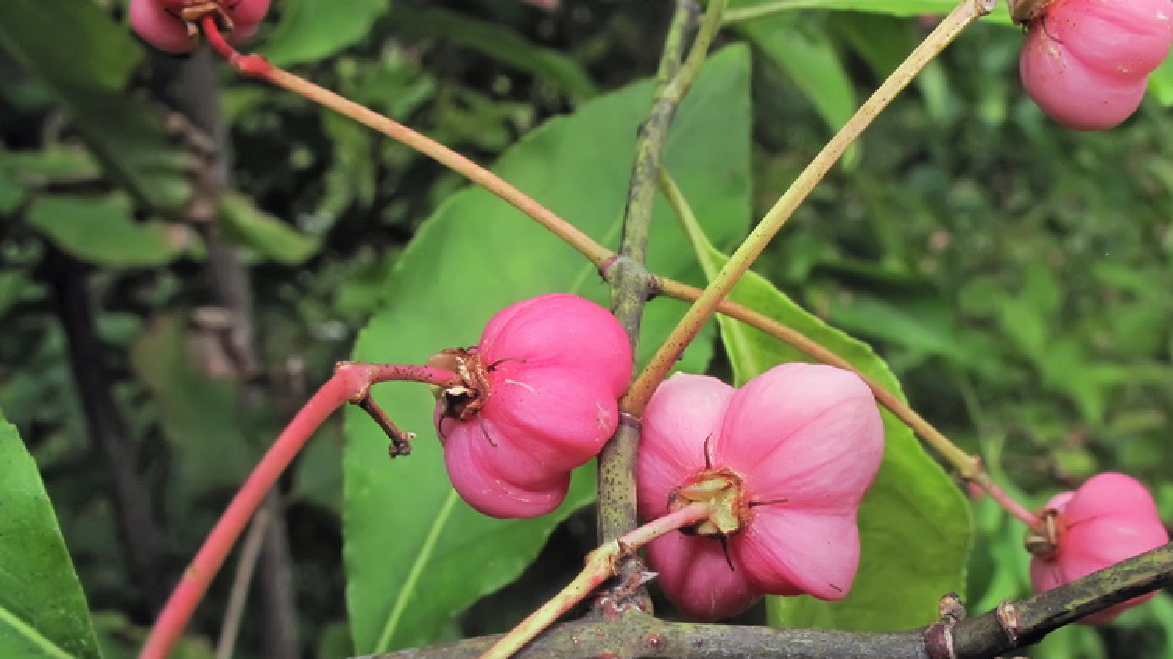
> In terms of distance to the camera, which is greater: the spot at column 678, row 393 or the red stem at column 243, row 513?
the spot at column 678, row 393
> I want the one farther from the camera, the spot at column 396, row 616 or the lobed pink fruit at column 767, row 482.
the spot at column 396, row 616
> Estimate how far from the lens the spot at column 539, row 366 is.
94 mm
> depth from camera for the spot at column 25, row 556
106 mm
